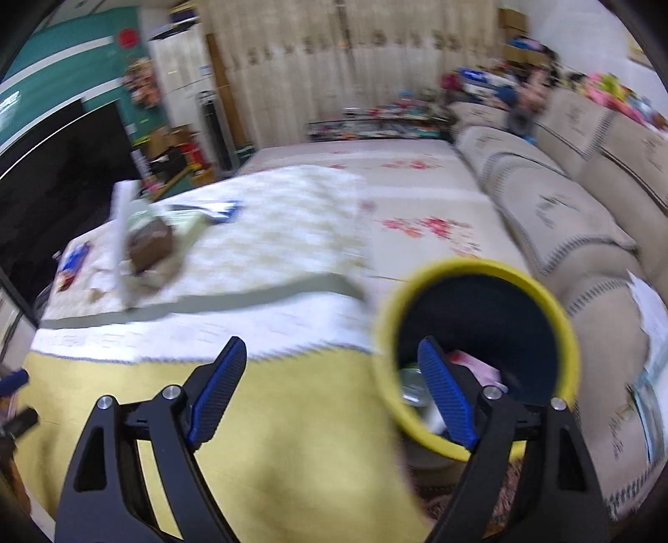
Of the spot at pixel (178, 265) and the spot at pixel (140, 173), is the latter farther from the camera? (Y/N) Y
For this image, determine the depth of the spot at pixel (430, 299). 29.4 centimetres
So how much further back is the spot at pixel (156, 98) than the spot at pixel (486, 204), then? 37.0 centimetres
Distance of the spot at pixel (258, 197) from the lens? 33.2 centimetres
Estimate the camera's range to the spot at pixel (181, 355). 19.1 centimetres
